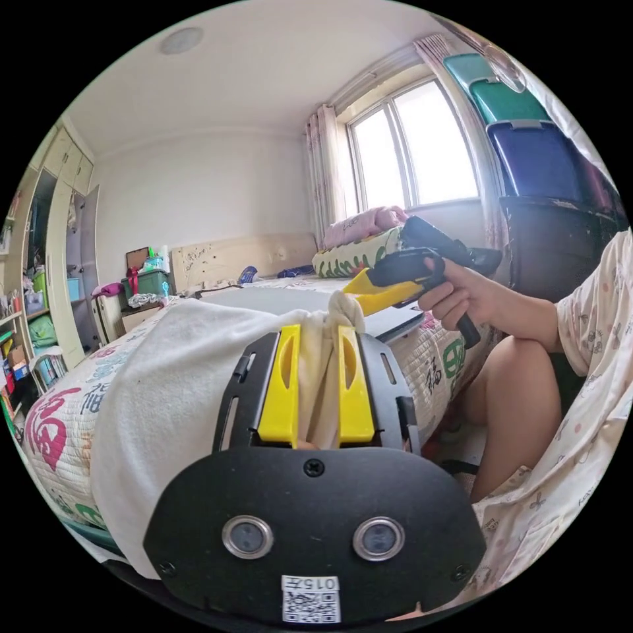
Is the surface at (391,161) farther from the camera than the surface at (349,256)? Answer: yes
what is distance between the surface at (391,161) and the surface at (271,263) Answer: Roughly 258 cm in a straight line.
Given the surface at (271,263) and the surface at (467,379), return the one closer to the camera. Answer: The surface at (467,379).
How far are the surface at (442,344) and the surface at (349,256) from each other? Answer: It comes to 138 cm.
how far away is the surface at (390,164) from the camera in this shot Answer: It's about 198 cm away.
